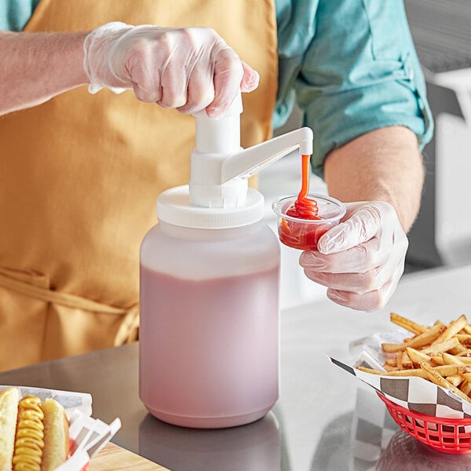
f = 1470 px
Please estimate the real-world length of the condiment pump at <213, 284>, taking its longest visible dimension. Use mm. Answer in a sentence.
The overall length of the condiment pump at <213, 284> works out to 356 millimeters.
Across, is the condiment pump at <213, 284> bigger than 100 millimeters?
yes
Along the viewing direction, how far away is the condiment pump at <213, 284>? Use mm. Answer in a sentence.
Measured from the camera, the condiment pump at <213, 284> is 1563 millimeters away.
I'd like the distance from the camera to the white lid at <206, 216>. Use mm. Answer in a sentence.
From the viewpoint of this photo, the white lid at <206, 216> is 1552 millimeters away.
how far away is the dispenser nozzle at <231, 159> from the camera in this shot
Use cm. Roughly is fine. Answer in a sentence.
The distance between the lens and the dispenser nozzle at <231, 159> is 155 centimeters.
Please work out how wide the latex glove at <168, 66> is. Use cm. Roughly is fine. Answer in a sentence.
A grasp on the latex glove at <168, 66> requires a jaw opening of about 8 centimeters.
